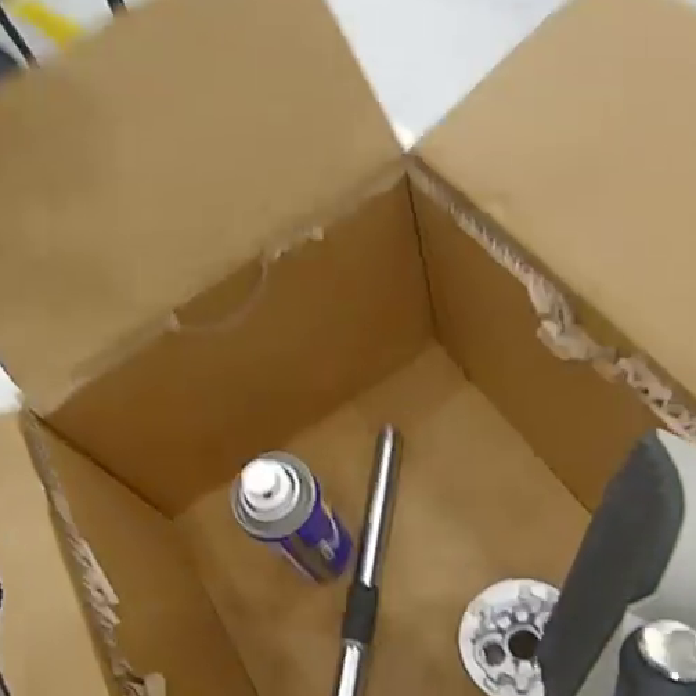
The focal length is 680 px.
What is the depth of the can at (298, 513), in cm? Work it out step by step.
True size ≈ 3.7 cm
Edge pixels: (274, 547), (319, 484)
Size in the image = √((319 − 274)² + (547 − 484)²) = 77 px
Distance from the camera = focal length × true size / size in the image = 680 × 3.7 / 77 = 32.7 cm
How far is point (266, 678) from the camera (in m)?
0.39
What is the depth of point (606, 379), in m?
0.27
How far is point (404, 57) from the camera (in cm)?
153.7
